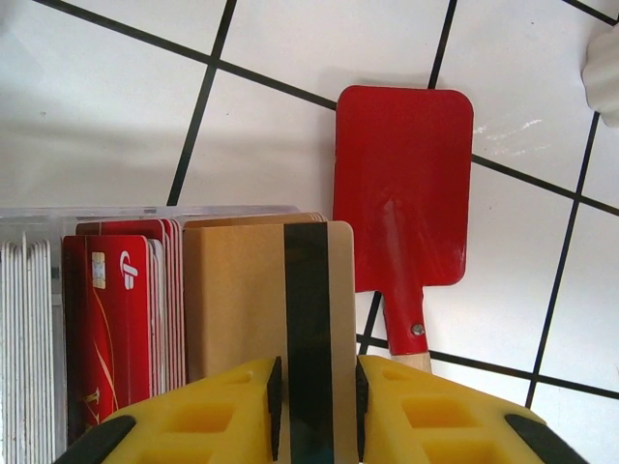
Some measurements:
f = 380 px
Operator: Suppose a radar at the camera lens pinged once. Would the echo off the red shovel arrive before the echo off the gold-tan card at pixel x=242, y=290?
A) no
B) yes
Robot: A)
Operator: Which way, left or right in the camera's view, would the gold-tan card at pixel x=242, y=290 move if kicked on the side turned toward the red shovel?
A) left
B) right
Robot: A)
Operator: To bring the camera into contact with one of the red shovel or the gold-tan card at pixel x=242, y=290, which needs more travel?
A) the gold-tan card
B) the red shovel
Robot: B)
Operator: If a cloth were dragged sideways across the view toward the left, which would be the final one it met, the red shovel or the gold-tan card at pixel x=242, y=290?
A) the red shovel
B) the gold-tan card
Robot: B)
